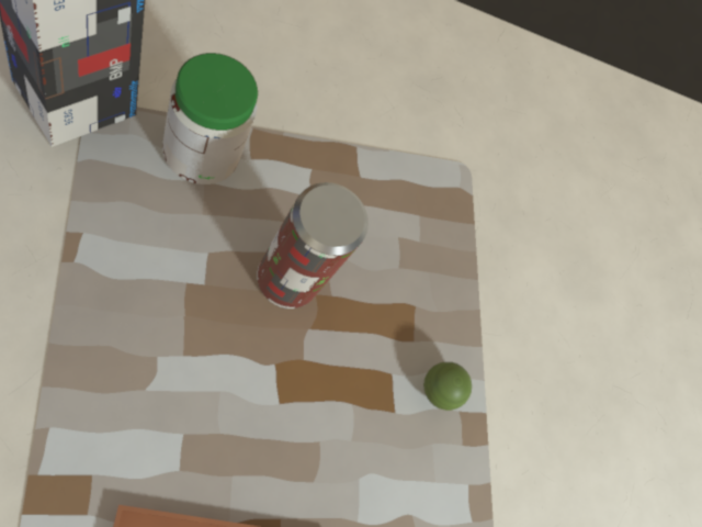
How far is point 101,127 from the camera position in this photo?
0.60m

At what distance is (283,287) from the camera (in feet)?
1.80

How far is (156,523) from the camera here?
1.664 ft

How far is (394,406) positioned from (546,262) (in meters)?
0.22

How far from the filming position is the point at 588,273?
703 millimetres

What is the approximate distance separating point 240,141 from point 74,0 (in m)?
0.16

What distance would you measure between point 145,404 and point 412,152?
0.33 metres

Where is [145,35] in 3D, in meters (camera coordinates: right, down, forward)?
(-0.181, -0.201, 0.641)

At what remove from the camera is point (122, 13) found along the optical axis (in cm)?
47.9

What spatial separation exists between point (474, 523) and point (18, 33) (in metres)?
0.49

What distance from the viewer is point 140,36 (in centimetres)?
51.4

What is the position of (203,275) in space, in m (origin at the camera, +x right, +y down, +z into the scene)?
(-0.118, 0.009, 0.582)

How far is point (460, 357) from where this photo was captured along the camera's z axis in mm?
627

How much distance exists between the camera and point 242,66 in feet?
1.76

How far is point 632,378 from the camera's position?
67.7 cm

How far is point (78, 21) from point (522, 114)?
0.45 meters

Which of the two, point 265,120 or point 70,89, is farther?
point 265,120

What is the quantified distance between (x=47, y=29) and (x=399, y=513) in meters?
0.42

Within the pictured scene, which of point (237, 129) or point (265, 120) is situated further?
point (265, 120)

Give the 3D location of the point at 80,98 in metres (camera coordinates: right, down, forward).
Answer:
(-0.200, -0.122, 0.540)
